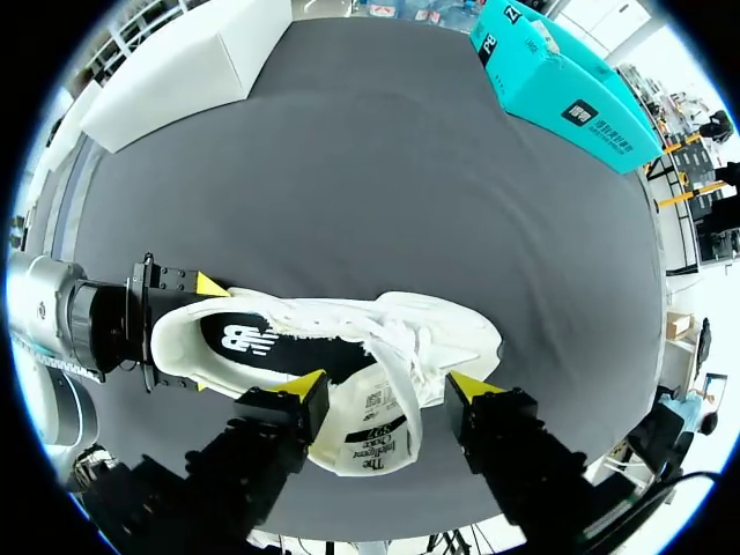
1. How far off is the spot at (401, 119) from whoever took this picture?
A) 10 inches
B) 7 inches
A)
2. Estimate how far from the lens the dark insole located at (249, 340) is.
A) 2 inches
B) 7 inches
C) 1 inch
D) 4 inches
B)
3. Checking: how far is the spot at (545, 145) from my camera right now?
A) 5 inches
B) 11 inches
B)
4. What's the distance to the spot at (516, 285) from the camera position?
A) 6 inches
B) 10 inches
B)
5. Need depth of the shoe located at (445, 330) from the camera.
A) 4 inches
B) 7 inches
B)
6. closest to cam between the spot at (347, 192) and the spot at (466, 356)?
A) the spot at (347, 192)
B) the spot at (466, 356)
B)
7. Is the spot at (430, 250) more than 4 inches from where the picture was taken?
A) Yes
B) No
A)
